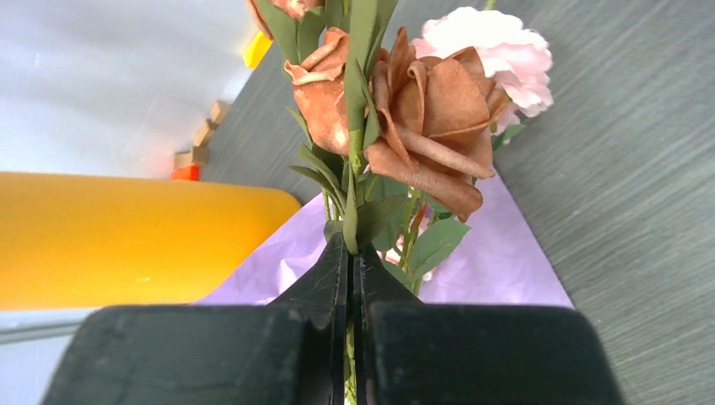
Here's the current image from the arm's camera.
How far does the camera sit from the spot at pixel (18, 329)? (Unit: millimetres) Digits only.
788

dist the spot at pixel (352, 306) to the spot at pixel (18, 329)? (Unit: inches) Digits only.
41.4

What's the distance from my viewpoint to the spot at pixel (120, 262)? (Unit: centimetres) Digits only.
26.1

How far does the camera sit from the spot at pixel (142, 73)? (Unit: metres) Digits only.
0.482

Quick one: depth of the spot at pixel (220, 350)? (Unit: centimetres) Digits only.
3.2

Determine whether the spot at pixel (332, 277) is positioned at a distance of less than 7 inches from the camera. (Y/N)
Y

